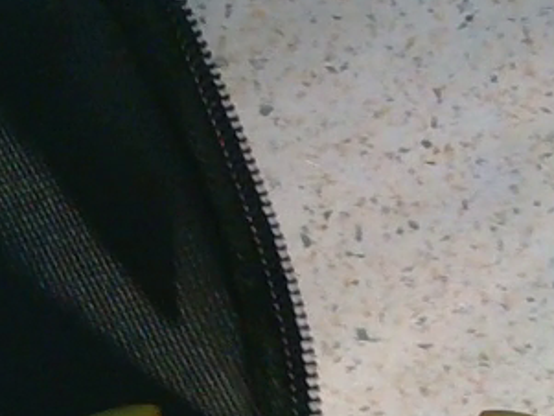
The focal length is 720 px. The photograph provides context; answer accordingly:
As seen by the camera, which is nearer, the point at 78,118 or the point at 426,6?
the point at 78,118

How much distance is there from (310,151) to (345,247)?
0.093 ft

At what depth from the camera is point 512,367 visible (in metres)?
0.218

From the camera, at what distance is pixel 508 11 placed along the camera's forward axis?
0.735 feet

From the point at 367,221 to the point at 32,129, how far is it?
106mm

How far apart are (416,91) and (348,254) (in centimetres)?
5.3

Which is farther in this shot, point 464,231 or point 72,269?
point 464,231

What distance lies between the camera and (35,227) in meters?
0.119

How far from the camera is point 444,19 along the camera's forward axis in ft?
0.706

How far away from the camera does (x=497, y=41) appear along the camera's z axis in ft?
0.728

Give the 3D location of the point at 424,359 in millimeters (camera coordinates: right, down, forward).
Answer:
(43, 44, 207)

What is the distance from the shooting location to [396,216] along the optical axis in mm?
206

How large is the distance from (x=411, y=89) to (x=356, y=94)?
18mm

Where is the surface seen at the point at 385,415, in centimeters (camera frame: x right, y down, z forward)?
(3.1, 5.8, 20.2)

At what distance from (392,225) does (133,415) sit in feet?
0.427

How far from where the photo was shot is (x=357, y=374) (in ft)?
0.654

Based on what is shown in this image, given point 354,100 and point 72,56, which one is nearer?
point 72,56

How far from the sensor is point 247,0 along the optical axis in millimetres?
193

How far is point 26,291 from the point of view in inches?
4.65

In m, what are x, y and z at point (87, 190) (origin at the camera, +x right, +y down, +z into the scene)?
(-0.032, -0.003, 0.122)
